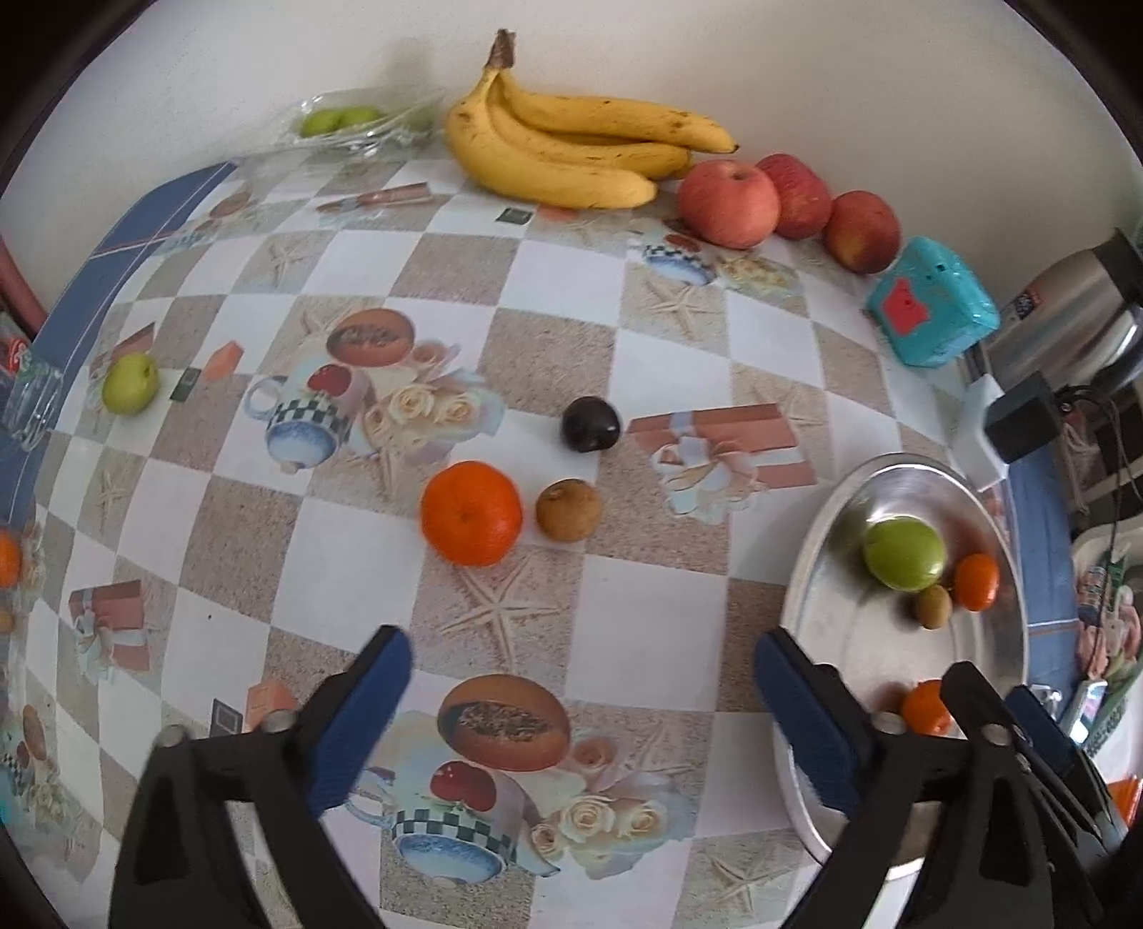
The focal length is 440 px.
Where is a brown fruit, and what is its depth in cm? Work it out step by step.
Location: (568, 510)
Opposite edges: (534, 511), (601, 511)
Apparent span = 601 - 534 = 67 px
True span ≈ 2.6 cm
Distance from the camera = focal length * true span / apparent span = 440 * 2.6 / 67 = 17.1 cm
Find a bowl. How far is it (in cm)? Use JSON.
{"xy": [843, 643], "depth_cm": 18.6}
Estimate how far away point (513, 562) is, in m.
0.18
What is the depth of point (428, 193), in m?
0.26
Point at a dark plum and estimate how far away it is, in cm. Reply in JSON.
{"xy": [591, 424], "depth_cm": 18.4}
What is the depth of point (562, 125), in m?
0.24
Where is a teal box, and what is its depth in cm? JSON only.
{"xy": [932, 304], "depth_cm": 21.4}
